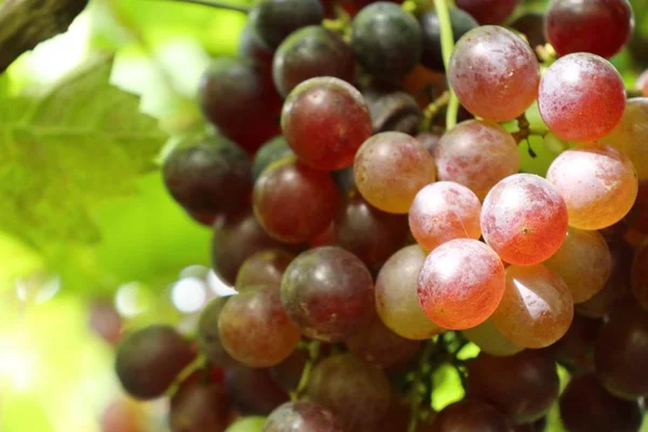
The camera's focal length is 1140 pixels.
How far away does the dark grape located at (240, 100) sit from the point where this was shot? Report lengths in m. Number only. 0.288
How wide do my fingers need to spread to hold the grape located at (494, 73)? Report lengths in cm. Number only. 2.0
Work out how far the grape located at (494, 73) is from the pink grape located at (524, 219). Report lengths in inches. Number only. 1.3
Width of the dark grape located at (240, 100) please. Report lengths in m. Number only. 0.019
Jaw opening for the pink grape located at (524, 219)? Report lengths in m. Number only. 0.017
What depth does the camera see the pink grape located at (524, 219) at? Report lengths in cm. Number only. 20.8
